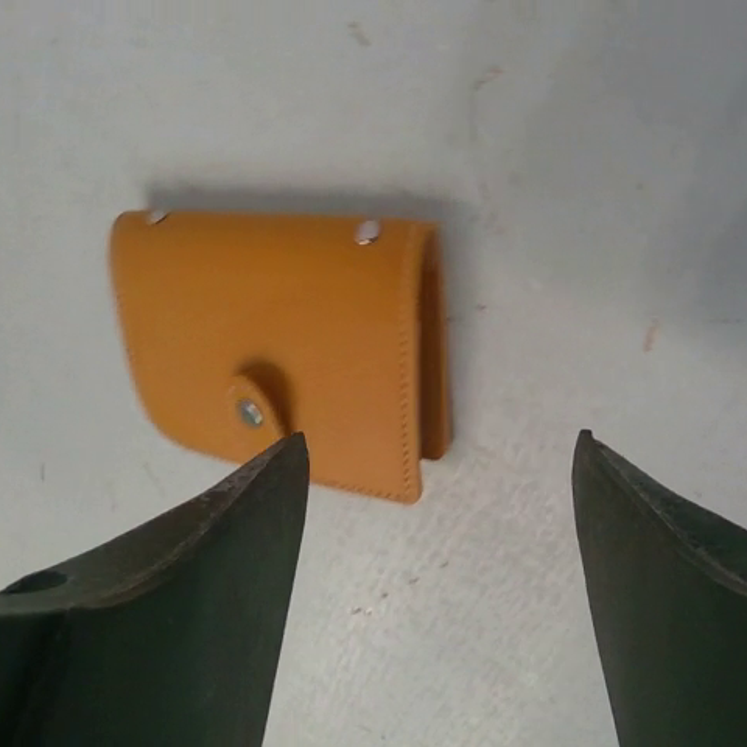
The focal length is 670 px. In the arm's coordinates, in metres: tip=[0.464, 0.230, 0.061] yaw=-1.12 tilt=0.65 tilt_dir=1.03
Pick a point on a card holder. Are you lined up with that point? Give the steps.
Card holder: at (282, 307)
Where the gripper would land if lowered straight down: (503, 378)
Gap right in the image: about -0.060 m
Gap up in the image: about 0.019 m
Image right, in the arm's axes = (cos(yaw), sin(yaw)) = (cos(-1.12), sin(-1.12)) = (0.436, -0.900)
Image up, in the arm's axes = (-sin(yaw), cos(yaw)) = (0.900, 0.436)
Move = gap right * image right + gap up * image up = -0.060 * (0.436, -0.900) + 0.019 * (0.900, 0.436) = (-0.009, 0.062) m
Goal = tip + move = (0.464, 0.230) + (-0.009, 0.062) = (0.455, 0.292) m
Distance to move = sqrt((-0.009)^2 + 0.062^2) = 0.063 m
Lined up (within 0.02 m)? 0.063 >= 0.02, so no
